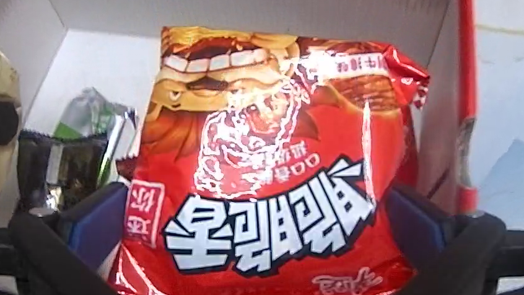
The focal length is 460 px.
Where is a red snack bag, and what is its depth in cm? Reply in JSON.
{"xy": [274, 147], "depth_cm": 12.9}
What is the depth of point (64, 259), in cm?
7.1
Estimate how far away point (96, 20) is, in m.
0.328
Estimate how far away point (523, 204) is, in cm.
24.3
